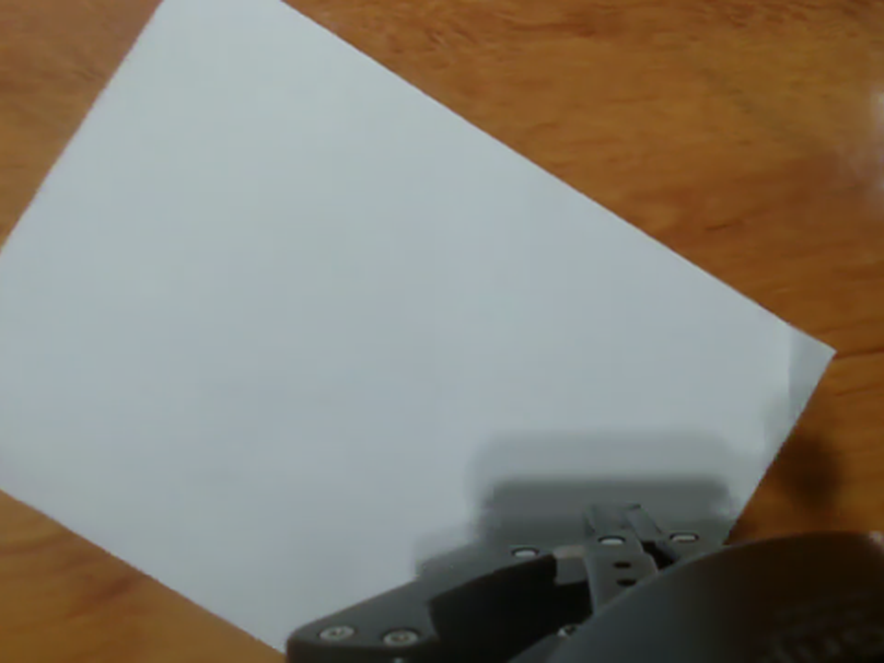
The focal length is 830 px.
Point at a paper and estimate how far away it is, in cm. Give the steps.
Position in the image: (306, 312)
Endpoints: (220, 614), (511, 153)
Size in pixels = √((511 − 220)² + (614 − 153)²) = 545 px
Real size ≈ 21.1 cm
Depth = focal length × real size / size in pixels = 830 × 21.1 / 545 = 32.1 cm
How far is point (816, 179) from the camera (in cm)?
34.0
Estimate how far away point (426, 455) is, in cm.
32.6
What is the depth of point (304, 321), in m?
0.323
